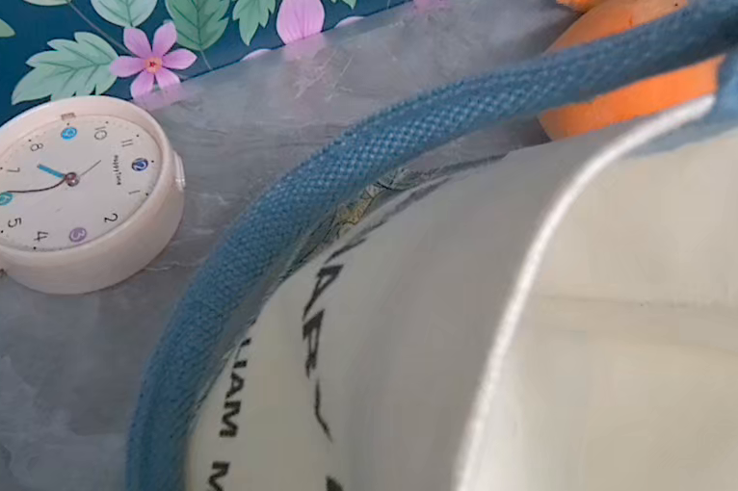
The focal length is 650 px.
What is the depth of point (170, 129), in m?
0.476
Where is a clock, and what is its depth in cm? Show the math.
Pixel: (69, 196)
Edge pixels: (65, 293), (78, 99)
Span in pixels = √((78 - 65)² + (293 - 99)²) = 194 px
Physical span ≈ 12.8 cm
Distance = focal length × physical span / span in pixels = 650 × 12.8 / 194 = 42.9 cm
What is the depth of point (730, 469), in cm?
23.5
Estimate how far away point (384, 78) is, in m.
0.509
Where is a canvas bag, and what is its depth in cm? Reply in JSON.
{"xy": [628, 401], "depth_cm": 24.2}
